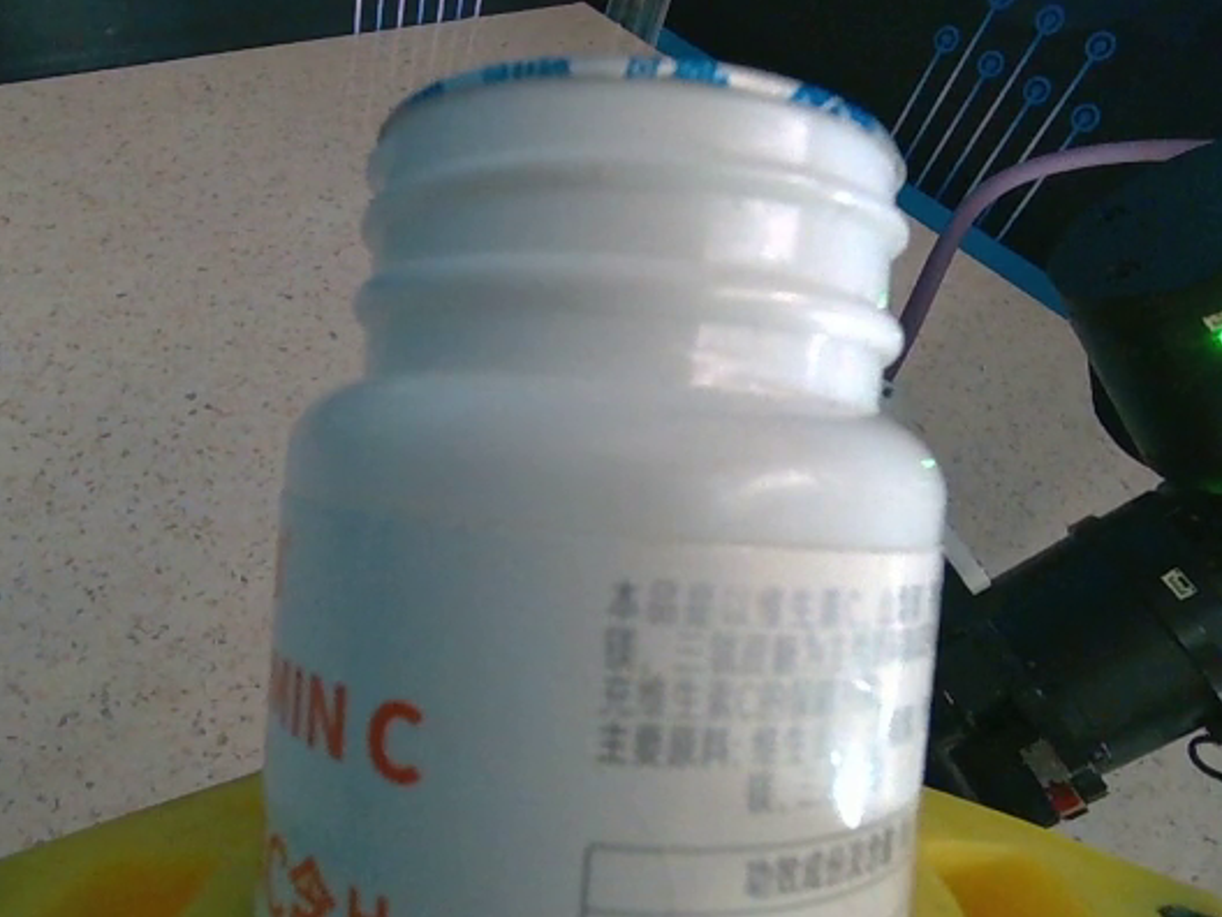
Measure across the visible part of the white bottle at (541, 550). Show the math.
Actual size ≈ 4.3 cm
Opposite edges: (283, 533), (938, 577)
Size in the image = √((938 − 283)² + (577 − 533)²) = 656 px
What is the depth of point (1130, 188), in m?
0.216
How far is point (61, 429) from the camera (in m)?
0.341
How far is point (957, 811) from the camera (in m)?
0.071
